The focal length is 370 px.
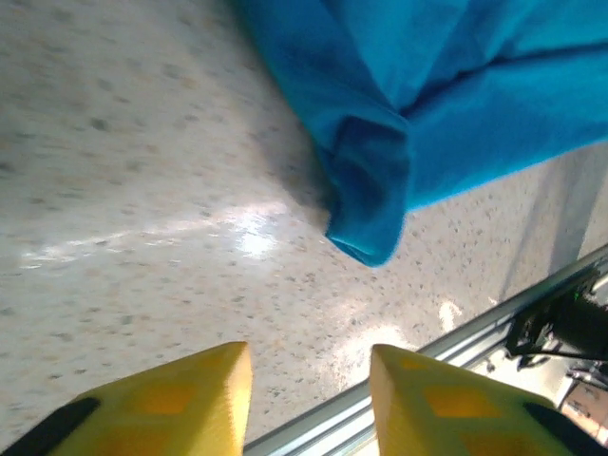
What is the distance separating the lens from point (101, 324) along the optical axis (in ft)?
0.45

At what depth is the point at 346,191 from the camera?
157 millimetres

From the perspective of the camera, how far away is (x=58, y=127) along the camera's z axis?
0.346 feet

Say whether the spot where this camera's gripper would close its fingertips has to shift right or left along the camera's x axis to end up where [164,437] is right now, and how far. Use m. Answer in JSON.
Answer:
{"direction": "left", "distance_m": 0.023}

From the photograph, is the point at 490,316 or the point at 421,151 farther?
the point at 490,316

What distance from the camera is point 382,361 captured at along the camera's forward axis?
8.0 centimetres

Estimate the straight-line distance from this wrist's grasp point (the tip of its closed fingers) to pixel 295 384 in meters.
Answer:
0.14

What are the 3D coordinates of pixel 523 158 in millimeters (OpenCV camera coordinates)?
(138, -44, 230)

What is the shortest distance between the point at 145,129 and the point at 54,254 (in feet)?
0.16

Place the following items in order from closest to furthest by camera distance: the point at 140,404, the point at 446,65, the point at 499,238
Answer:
the point at 140,404, the point at 446,65, the point at 499,238

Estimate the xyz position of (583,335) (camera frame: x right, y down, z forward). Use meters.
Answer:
(0.320, 0.124, 0.418)

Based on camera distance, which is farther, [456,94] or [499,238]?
[499,238]

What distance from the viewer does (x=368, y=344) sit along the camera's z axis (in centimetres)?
25.1

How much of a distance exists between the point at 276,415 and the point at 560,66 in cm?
26.9

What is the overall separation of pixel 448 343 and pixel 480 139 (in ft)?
0.65

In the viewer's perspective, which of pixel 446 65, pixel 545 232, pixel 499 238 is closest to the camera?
pixel 446 65

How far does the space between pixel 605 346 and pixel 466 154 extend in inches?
13.87

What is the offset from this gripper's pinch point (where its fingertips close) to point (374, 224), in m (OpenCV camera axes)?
(0.028, -0.035, 0.061)

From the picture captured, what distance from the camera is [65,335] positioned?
0.431 feet

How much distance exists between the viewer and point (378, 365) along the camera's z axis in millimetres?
83

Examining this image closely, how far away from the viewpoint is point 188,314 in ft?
0.52

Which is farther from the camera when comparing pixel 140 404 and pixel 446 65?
pixel 446 65

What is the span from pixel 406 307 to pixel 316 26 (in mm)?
197

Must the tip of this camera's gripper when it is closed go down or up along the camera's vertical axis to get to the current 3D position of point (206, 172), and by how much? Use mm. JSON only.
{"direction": "up", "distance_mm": 55}

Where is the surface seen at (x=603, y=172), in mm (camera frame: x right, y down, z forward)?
(306, -56, 374)

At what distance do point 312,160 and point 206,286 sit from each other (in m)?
0.07

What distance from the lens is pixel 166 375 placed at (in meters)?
0.07
